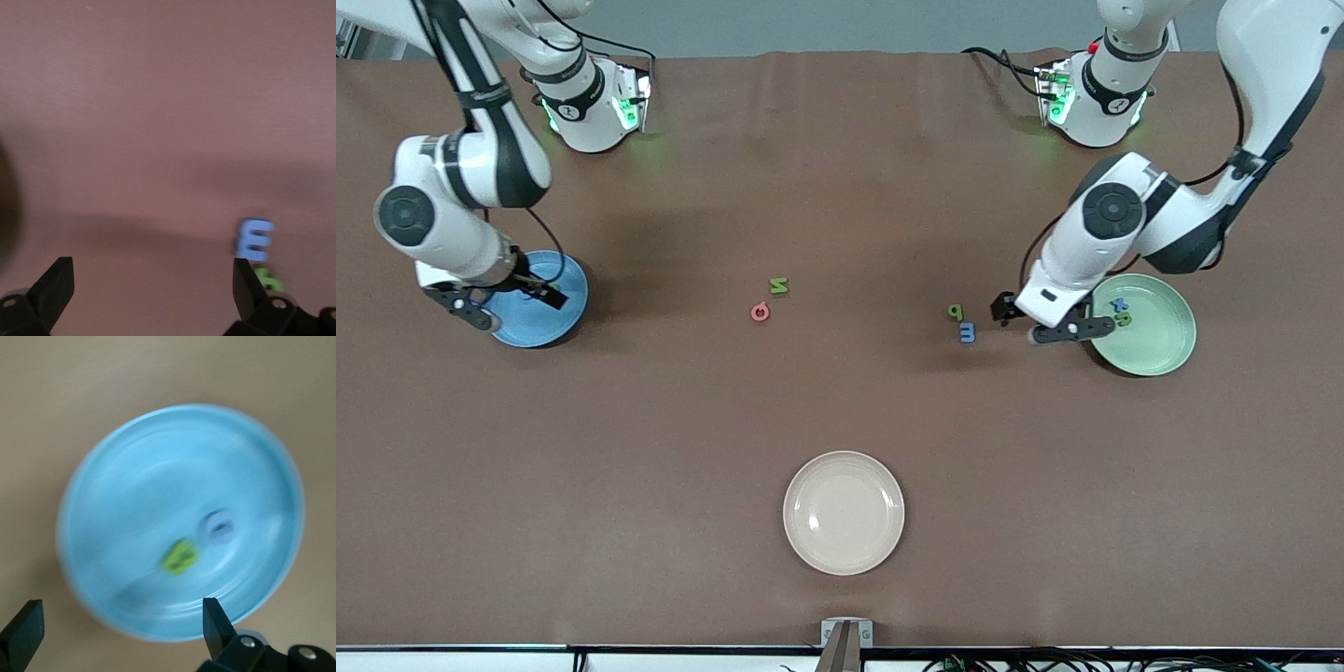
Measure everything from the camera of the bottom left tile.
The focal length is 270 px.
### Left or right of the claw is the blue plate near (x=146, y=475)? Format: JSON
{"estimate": "right"}

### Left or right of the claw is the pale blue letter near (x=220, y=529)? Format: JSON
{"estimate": "right"}

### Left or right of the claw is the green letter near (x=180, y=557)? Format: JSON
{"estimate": "right"}

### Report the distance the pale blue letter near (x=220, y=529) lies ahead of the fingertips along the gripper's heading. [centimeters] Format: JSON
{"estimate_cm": 8.1}

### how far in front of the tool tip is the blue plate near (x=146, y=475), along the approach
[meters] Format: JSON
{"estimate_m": 0.068}

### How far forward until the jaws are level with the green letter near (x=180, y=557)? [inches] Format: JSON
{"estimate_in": 2.9}

